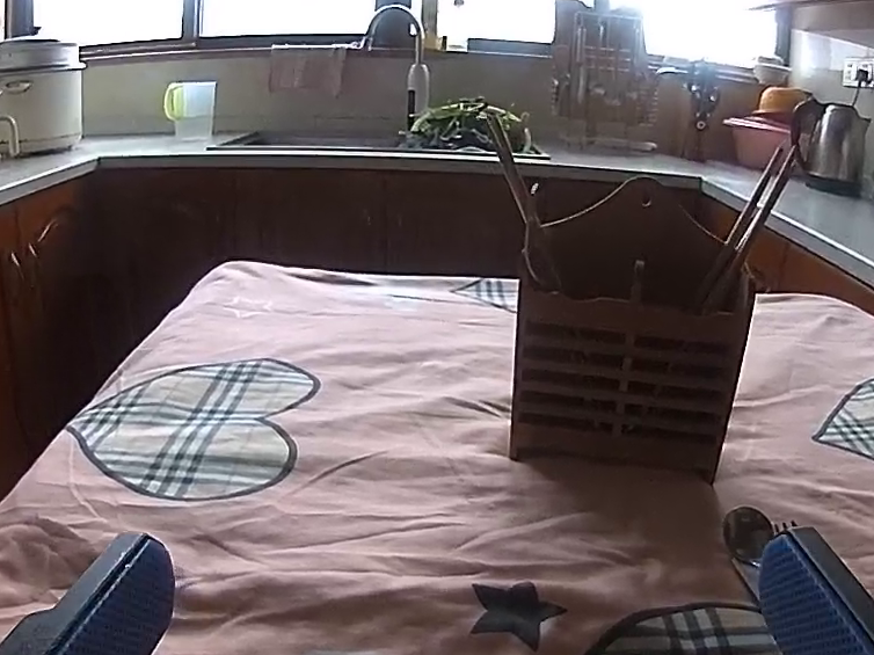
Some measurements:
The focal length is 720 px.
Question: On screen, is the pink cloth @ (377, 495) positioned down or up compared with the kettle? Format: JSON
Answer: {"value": "down"}

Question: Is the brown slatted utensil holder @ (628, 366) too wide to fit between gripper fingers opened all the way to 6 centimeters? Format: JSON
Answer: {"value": true}

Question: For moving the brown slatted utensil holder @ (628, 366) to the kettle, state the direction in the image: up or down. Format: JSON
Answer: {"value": "up"}

